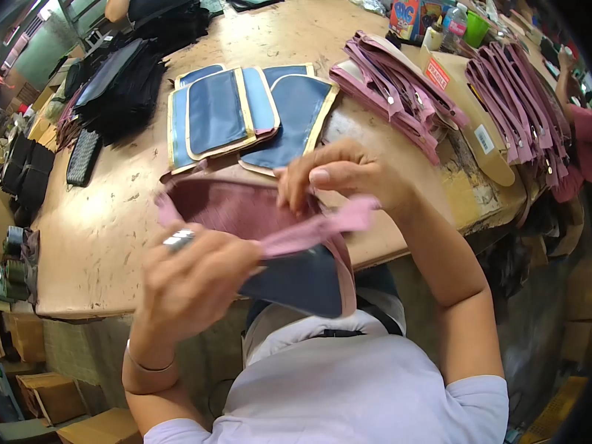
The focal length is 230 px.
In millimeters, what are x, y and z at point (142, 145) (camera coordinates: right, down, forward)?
(-323, -167, 383)

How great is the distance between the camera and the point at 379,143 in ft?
1.130

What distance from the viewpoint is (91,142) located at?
37.5cm

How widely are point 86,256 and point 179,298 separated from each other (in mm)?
457

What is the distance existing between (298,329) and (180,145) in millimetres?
367

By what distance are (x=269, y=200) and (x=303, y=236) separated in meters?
0.087

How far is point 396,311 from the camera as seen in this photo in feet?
1.294

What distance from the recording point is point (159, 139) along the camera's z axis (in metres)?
0.383

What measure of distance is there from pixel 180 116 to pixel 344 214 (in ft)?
1.291

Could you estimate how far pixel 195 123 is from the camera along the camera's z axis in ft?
1.176

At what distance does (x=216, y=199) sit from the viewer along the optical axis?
8.63 inches

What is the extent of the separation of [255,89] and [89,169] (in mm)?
443

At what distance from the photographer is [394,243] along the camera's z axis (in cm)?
31.0

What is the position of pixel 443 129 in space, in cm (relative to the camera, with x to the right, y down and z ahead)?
(27.0, -16.5, 32.3)

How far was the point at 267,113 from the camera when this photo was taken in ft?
1.188

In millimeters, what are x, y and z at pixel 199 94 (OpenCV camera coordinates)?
(-190, -261, 380)

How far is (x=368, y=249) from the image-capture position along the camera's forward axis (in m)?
0.308
